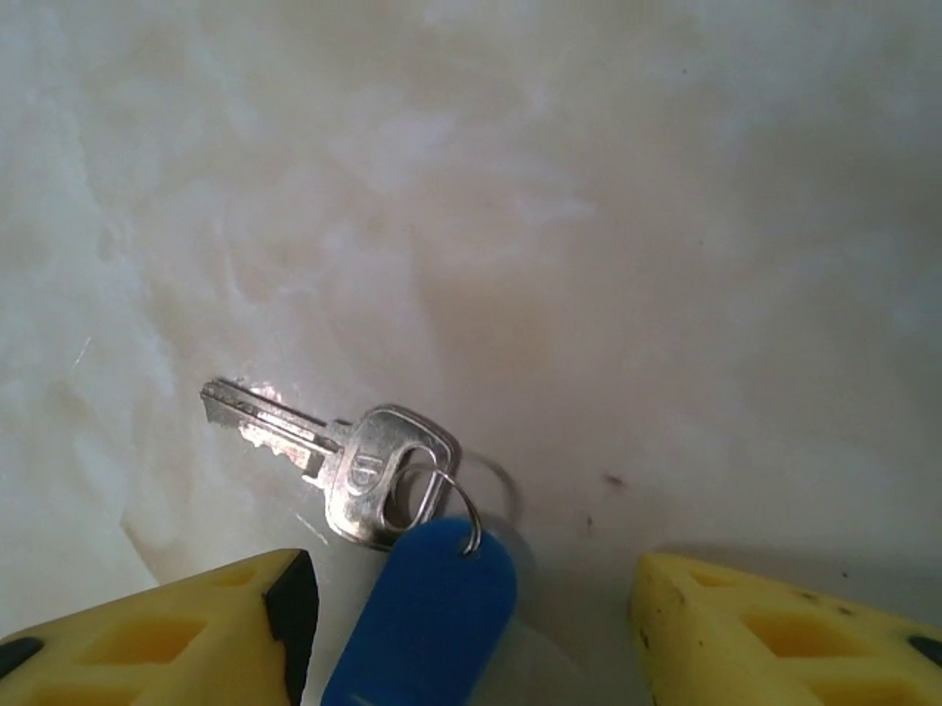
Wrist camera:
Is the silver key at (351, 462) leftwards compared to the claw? Yes.
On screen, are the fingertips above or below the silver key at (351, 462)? Below.
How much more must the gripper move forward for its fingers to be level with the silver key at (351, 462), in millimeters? 17 mm.
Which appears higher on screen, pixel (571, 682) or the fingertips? The fingertips.
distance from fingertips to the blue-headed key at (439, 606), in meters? 0.007 m.
